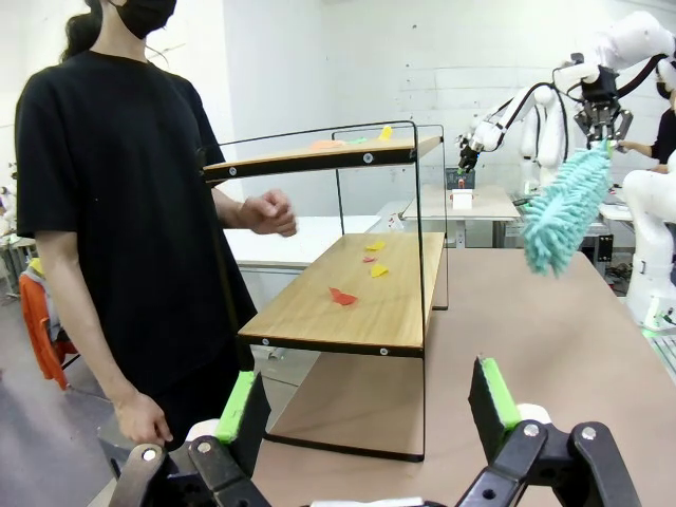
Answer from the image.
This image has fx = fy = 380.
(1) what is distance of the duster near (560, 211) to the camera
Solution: 0.438 m.
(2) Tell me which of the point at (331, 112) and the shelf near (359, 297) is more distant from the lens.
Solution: The point at (331, 112).
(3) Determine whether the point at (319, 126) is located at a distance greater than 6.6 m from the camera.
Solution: No.
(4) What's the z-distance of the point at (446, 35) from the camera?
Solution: 3.018 m.
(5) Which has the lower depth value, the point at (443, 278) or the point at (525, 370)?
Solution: The point at (525, 370).
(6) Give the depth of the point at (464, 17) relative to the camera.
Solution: 2.901 m.
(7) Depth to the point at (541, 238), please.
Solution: 0.427 m.
